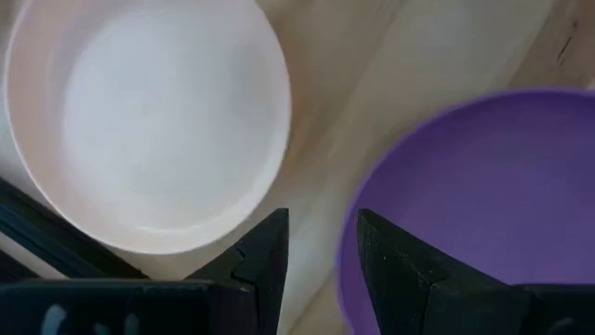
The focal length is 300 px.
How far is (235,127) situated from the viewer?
0.657 ft

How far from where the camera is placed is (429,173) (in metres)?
0.178

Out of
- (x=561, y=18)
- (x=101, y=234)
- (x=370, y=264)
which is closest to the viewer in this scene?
(x=370, y=264)

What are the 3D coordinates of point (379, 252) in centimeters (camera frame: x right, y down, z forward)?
(2.2, 2.3, 8.2)

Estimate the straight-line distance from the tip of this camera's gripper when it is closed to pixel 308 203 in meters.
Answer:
0.092

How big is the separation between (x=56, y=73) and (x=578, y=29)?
1.085 feet

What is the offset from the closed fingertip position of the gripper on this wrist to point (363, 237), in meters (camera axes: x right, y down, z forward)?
(0.010, 0.002, -0.014)

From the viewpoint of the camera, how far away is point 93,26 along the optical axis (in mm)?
203

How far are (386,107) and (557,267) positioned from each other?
0.141 meters

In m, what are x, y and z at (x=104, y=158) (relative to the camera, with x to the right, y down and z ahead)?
(-0.142, -0.008, 0.218)

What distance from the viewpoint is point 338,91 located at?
0.614 feet

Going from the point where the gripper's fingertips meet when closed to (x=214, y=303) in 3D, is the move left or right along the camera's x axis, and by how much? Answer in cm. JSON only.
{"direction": "left", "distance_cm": 2.0}

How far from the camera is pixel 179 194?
0.701ft

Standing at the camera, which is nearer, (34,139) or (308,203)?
(308,203)

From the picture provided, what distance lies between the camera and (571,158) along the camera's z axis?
166mm

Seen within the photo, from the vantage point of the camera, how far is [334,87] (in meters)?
0.187

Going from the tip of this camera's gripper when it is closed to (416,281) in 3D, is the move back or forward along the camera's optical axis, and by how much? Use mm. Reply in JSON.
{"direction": "back", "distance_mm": 46}

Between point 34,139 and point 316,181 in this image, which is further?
point 34,139

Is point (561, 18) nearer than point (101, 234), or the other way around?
point (561, 18)

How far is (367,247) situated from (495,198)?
13.2 centimetres

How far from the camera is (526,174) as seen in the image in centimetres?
17.3

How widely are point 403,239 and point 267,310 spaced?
1.53 inches

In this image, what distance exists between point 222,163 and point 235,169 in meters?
0.010

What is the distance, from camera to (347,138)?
0.626 feet

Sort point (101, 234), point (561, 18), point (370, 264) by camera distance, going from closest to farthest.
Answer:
point (370, 264)
point (561, 18)
point (101, 234)

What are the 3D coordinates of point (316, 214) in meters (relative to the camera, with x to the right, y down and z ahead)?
(0.011, 0.030, 0.202)

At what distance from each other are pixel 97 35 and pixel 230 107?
0.347ft
